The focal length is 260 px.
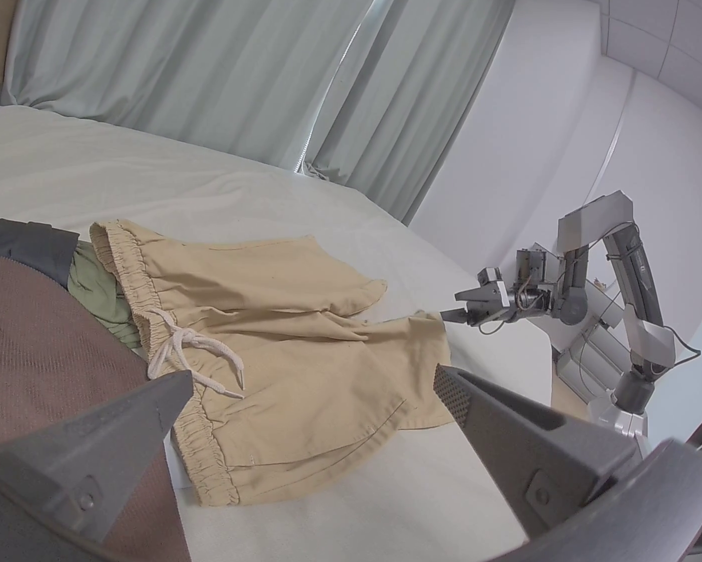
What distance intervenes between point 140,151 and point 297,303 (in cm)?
72.1

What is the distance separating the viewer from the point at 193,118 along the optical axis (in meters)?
0.841

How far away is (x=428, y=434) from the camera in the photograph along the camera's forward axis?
32.5cm

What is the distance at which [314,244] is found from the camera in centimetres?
61.0

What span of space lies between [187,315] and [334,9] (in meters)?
1.434

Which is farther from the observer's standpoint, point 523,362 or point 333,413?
point 523,362

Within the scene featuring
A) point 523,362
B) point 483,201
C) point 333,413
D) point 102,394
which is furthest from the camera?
point 483,201

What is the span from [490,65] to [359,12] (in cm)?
155.7

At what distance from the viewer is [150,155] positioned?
1.858 feet

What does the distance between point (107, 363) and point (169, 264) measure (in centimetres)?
10.9

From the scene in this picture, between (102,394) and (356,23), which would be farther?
(356,23)

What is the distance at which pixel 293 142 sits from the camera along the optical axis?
1.234m

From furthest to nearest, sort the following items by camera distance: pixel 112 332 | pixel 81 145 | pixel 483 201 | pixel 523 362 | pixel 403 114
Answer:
pixel 483 201 → pixel 403 114 → pixel 523 362 → pixel 81 145 → pixel 112 332

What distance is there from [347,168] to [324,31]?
0.848m

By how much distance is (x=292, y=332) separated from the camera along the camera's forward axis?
1.035ft

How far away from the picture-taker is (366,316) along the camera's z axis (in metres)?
0.467

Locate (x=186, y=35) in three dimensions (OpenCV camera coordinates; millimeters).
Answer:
(-606, -936, 591)

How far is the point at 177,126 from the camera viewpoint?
81.6 cm

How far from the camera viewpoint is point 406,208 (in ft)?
7.388

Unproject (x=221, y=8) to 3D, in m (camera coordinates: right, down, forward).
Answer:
(-0.459, -1.037, 0.575)

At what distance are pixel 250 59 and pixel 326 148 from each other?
679mm

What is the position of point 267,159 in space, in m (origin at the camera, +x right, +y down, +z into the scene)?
(-0.426, -0.634, 1.212)

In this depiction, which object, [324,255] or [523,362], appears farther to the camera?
[523,362]
